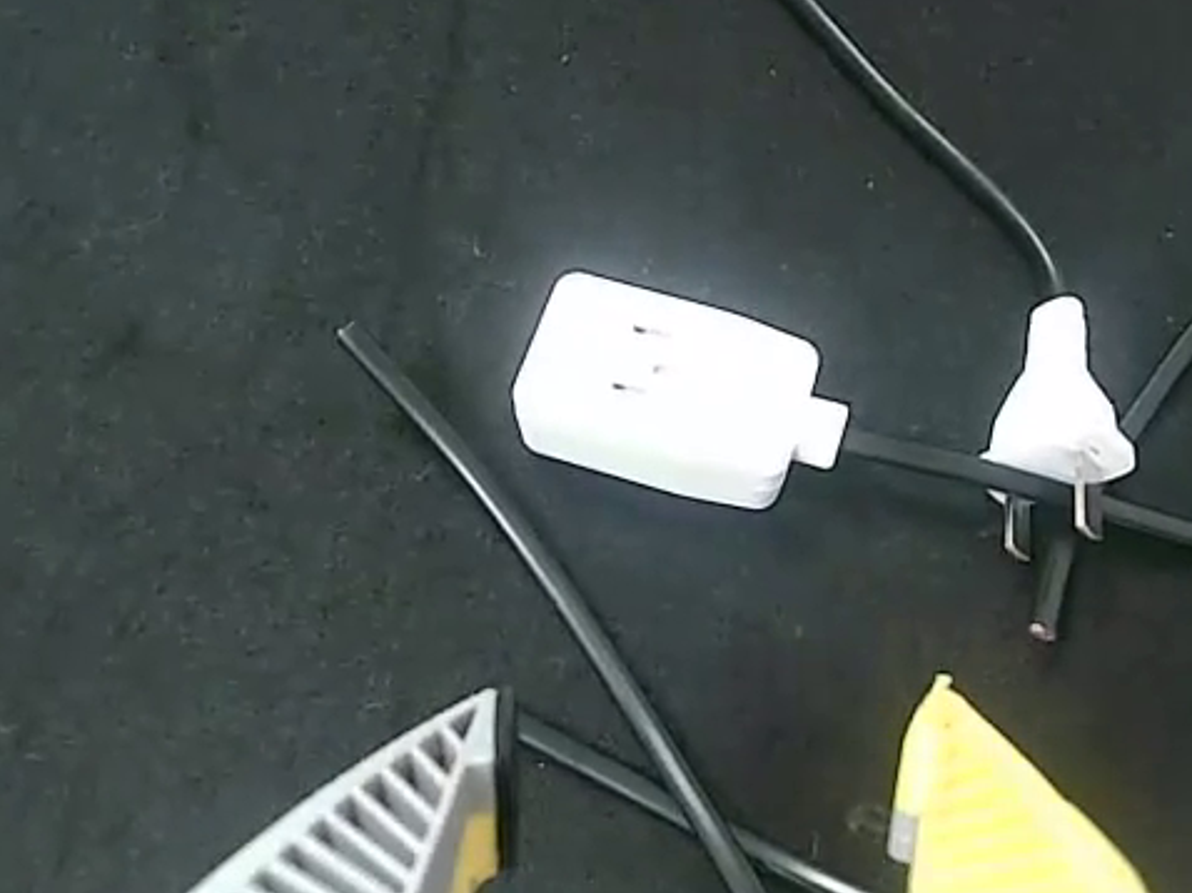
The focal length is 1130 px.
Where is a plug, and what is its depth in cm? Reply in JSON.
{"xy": [647, 387], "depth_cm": 19.4}
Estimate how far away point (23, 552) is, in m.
0.213
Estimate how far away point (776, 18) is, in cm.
24.6
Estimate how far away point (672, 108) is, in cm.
23.9
